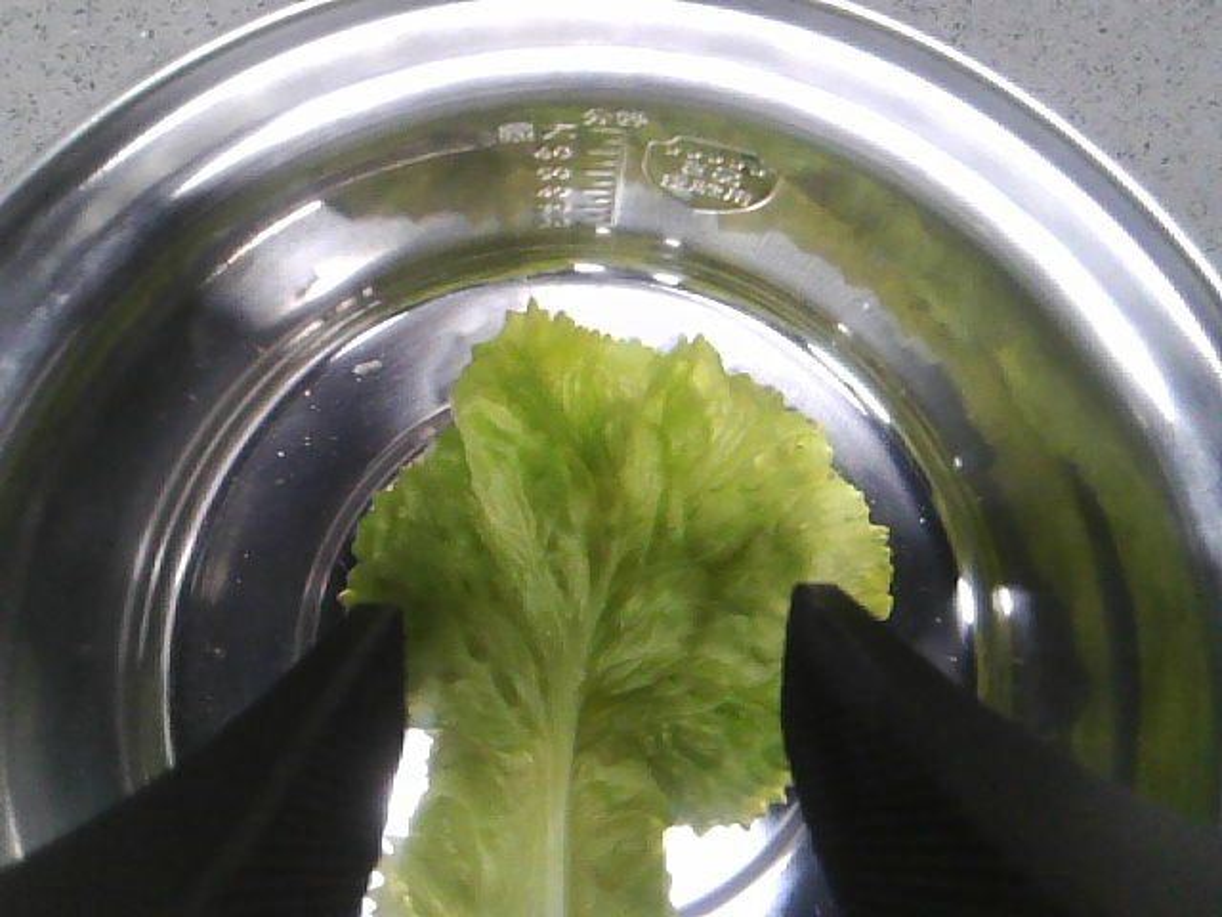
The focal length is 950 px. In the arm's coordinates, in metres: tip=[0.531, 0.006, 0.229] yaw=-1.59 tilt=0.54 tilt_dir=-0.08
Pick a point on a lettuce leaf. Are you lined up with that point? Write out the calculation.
Lettuce leaf: pixel (592, 553)
Spot straight below the gripper: (566, 623)
Error right in the picture: about 0.006 m
Error up in the picture: about 0.015 m
Picture right, in the arm's axes = (cos(yaw), sin(yaw)) = (cos(-1.59), sin(-1.59)) = (-0.019, -1.000)
Picture up, in the arm's axes = (-sin(yaw), cos(yaw)) = (1.000, -0.019)
Move = error right * picture right + error up * picture up = 0.006 * (-0.019, -1.000) + 0.015 * (1.000, -0.019) = (0.015, -0.006) m
Goal = tip + move = (0.531, 0.006) + (0.015, -0.006) = (0.546, 0.000) m
Length of the move = sqrt(0.015^2 + (-0.006)^2) = 0.016 m
Lined up (within 0.02 m)? 0.016 < 0.02, so yes
